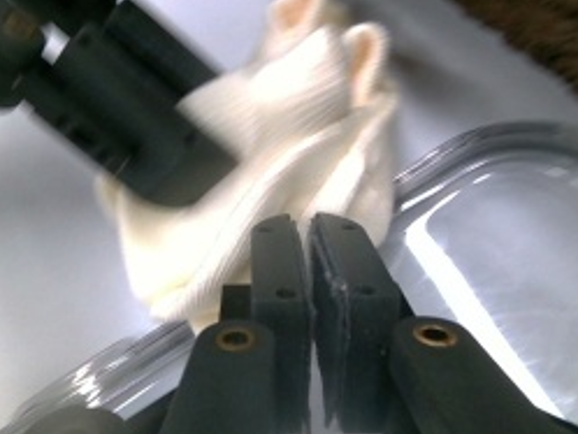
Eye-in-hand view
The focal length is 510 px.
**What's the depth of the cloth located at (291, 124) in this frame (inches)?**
It's 4.1 in away.

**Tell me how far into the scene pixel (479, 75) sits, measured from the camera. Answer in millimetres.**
The depth is 143 mm.

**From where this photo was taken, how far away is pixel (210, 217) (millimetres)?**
It's about 106 mm away.

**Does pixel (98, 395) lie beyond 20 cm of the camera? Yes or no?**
no

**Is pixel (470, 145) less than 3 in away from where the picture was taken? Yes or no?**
no

